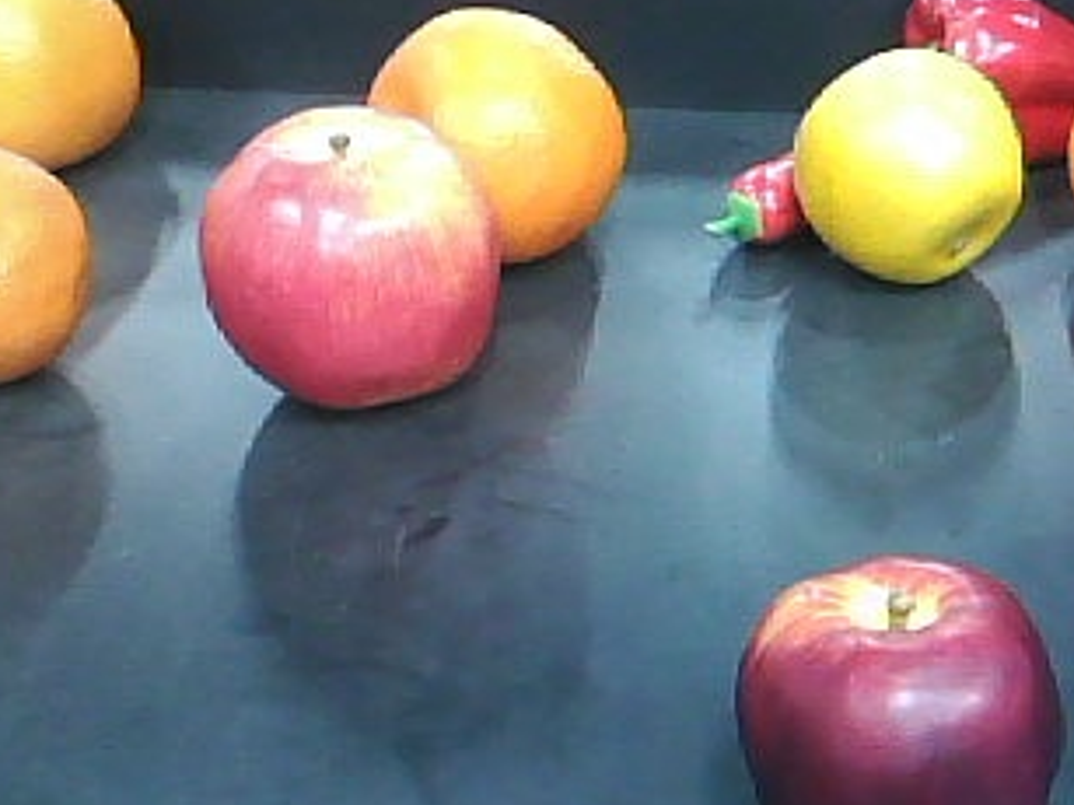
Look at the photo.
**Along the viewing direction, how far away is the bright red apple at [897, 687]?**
36.9 cm

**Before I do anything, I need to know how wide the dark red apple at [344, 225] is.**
9.3 cm

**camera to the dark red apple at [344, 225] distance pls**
53.5 cm

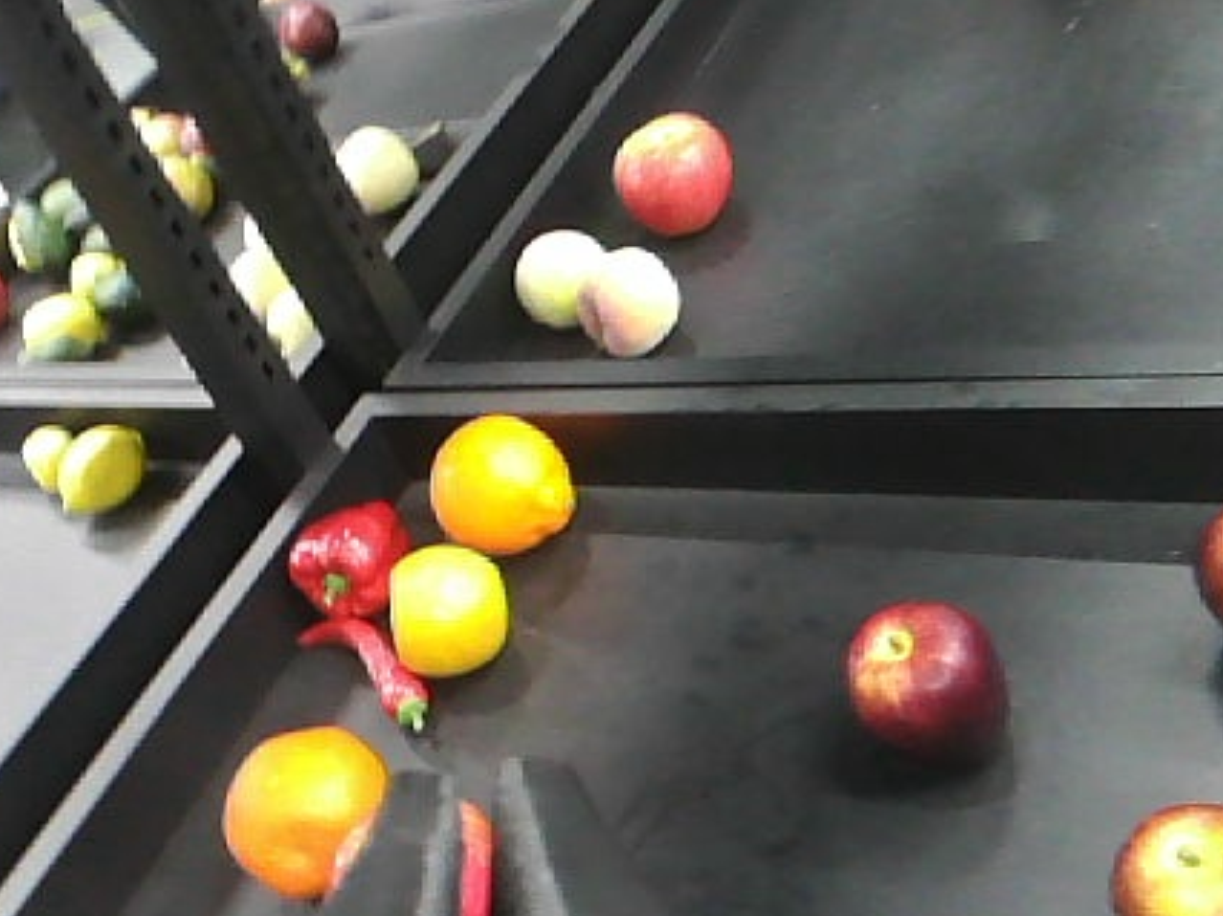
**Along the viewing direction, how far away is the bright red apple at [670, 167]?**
115.2 cm

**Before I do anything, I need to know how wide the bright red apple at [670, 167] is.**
9.9 cm

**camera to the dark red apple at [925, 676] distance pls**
67.8 cm

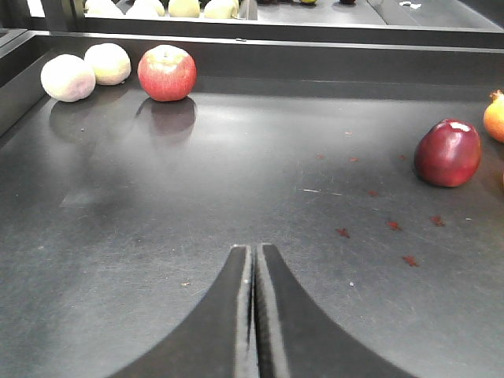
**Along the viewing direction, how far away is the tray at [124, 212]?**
46.7 cm

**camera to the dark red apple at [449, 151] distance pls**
48.8 cm

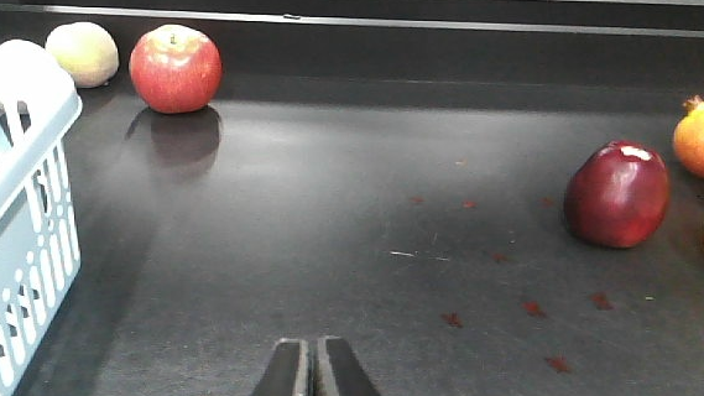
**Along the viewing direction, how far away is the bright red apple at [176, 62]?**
65.4 cm

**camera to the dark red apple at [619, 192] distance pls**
48.8 cm

